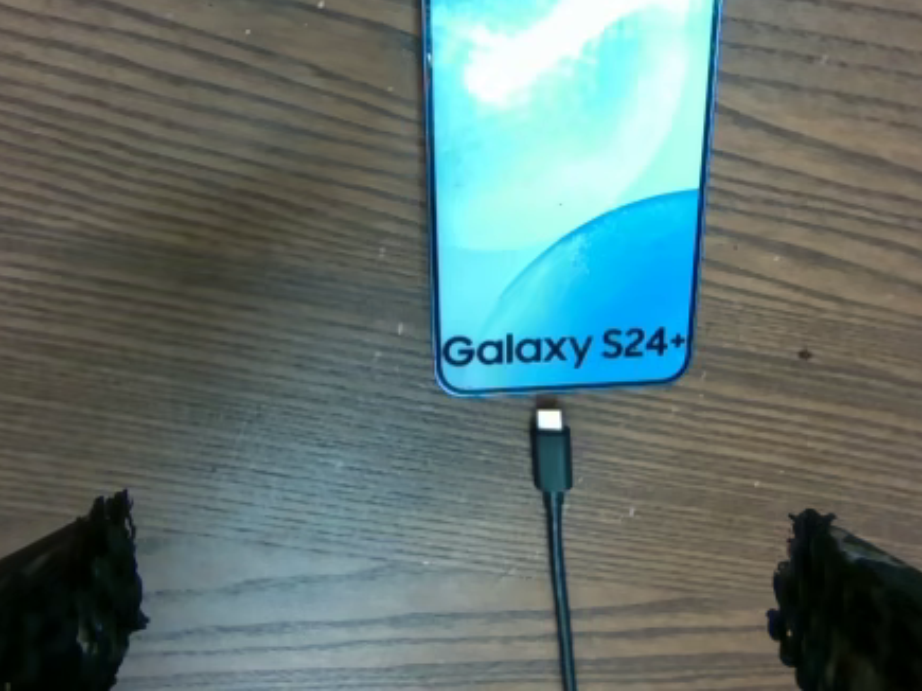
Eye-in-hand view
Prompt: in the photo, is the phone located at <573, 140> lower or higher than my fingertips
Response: In the photo, the phone located at <573, 140> appears higher than the fingertips.

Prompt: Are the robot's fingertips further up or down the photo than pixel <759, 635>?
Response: In the photo, the robot's fingertips appear further up.

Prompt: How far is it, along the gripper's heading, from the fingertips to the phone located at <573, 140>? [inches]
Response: Around 4.4 inches to go.

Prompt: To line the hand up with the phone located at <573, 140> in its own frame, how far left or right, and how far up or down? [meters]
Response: Move 0.028 meters to the right and 0.033 meters up.

